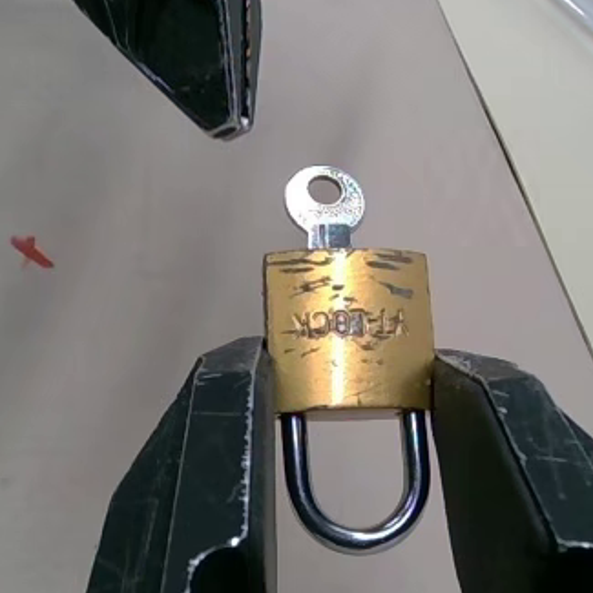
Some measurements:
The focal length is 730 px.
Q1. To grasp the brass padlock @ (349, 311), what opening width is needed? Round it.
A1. 2 centimeters

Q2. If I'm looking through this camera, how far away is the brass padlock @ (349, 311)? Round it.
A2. 10 centimeters

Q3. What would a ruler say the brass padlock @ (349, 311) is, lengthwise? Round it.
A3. 6 centimeters

